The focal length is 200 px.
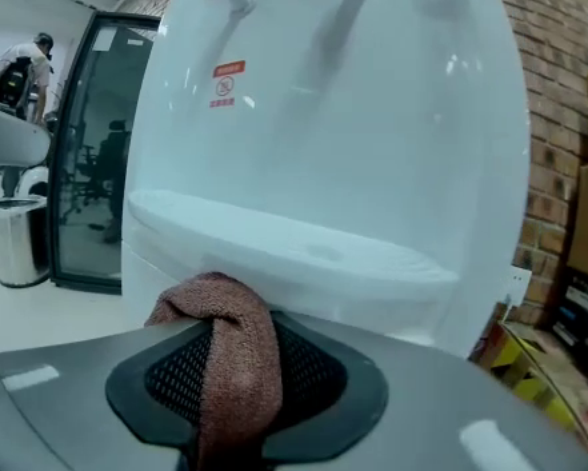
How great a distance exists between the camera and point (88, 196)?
1.430 feet

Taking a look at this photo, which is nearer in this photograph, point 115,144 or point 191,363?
point 191,363

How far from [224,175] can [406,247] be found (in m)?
0.134

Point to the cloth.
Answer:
(235, 374)

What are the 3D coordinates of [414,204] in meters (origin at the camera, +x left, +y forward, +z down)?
(-0.068, 0.108, -0.016)

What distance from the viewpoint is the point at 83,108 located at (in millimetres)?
343

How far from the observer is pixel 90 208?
0.448m

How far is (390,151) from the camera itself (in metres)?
0.110

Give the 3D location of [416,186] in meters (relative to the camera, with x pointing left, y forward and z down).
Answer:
(-0.070, 0.107, -0.026)

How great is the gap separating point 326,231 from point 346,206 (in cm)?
1.9

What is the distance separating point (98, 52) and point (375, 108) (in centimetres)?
88.4

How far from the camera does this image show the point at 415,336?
107 millimetres

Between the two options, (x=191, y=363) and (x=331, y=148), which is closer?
(x=191, y=363)

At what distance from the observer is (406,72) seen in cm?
9.8

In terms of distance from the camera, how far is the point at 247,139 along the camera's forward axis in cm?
13.8

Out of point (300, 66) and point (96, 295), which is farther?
point (96, 295)

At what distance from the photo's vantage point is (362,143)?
11.4 centimetres

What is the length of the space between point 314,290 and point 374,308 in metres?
0.038
